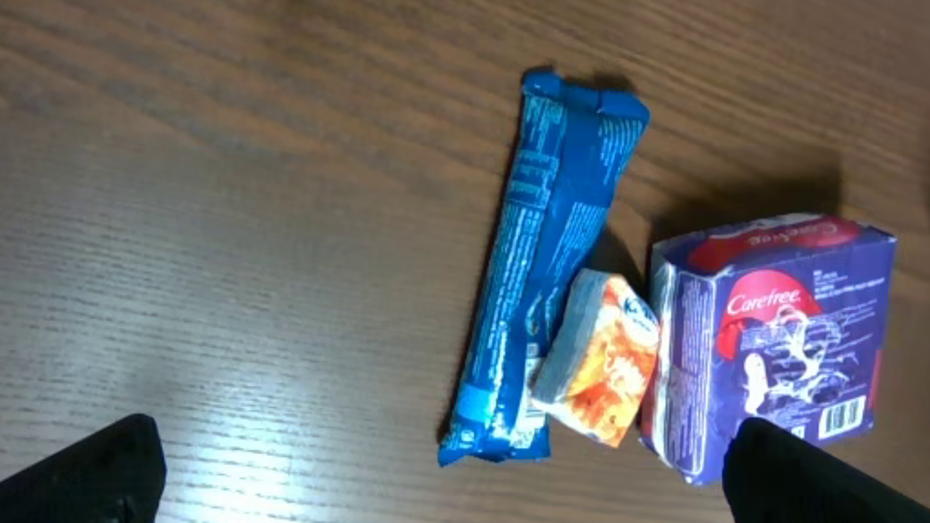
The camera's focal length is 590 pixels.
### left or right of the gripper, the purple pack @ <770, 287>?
Right!

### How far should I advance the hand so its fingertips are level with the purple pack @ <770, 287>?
That'd be 17.1 centimetres.

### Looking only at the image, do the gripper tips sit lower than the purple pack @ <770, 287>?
Yes.

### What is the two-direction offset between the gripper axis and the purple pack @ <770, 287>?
Move 15.7 centimetres right and 6.9 centimetres down.

